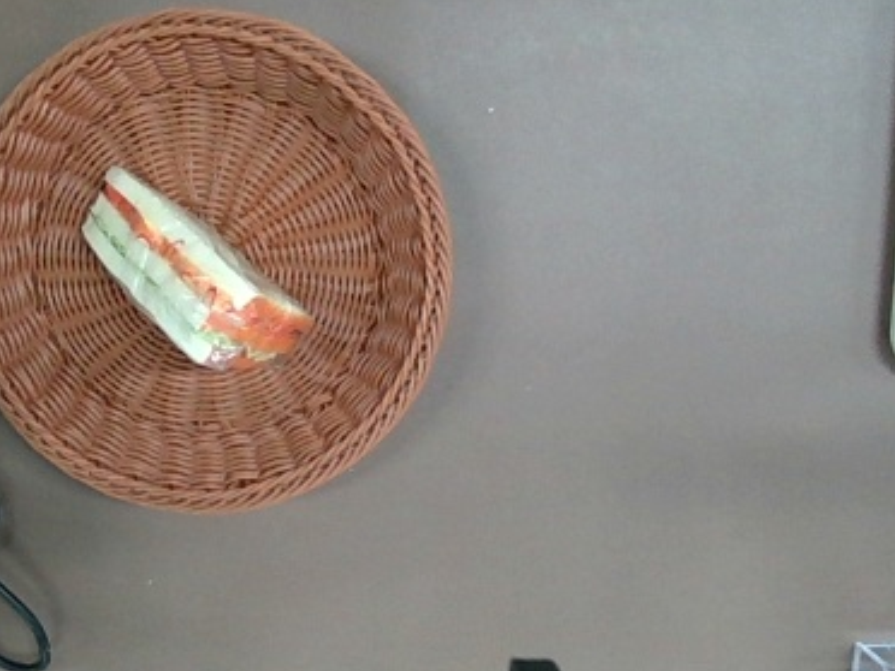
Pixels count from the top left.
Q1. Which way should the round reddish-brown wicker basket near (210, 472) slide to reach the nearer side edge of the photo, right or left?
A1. left

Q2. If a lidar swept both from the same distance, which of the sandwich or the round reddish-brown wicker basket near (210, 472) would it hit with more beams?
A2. the round reddish-brown wicker basket

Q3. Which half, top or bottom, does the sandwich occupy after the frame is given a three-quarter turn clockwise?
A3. bottom

